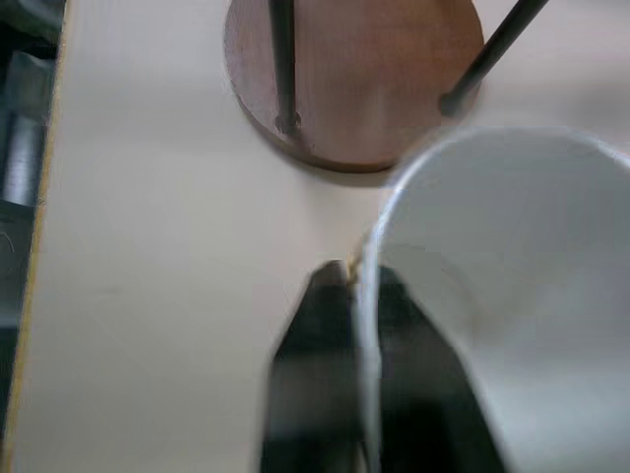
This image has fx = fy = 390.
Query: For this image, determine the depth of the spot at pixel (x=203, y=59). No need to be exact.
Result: 17 centimetres
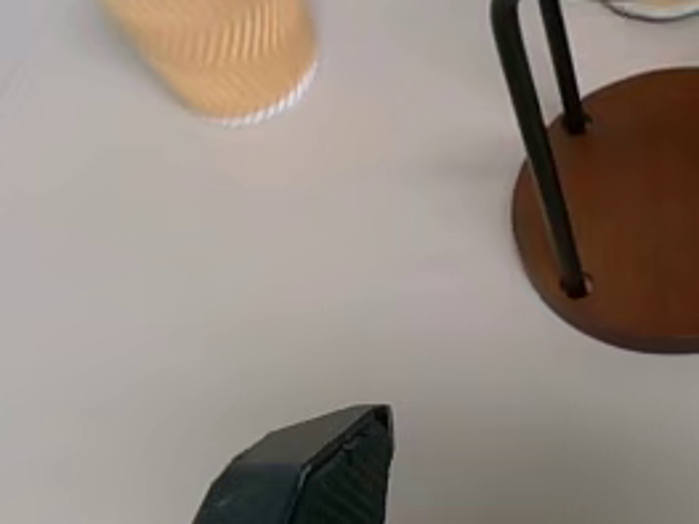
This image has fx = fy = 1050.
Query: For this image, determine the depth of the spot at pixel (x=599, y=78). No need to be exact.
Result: 35 centimetres
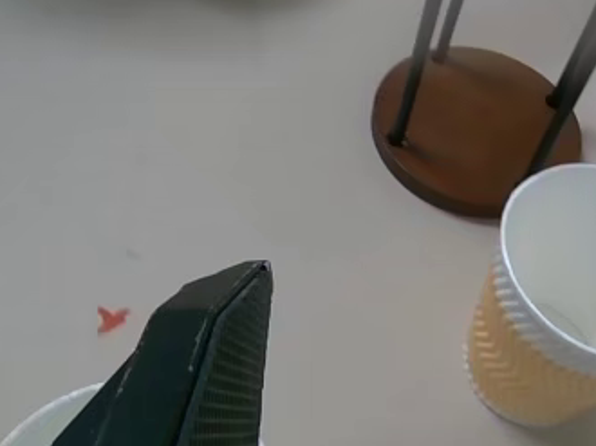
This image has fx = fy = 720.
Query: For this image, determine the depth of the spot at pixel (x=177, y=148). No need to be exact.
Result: 33 centimetres
